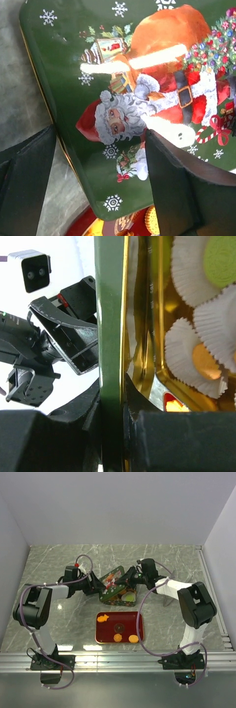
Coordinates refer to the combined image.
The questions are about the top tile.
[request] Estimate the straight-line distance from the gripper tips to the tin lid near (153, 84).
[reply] 4.9 centimeters
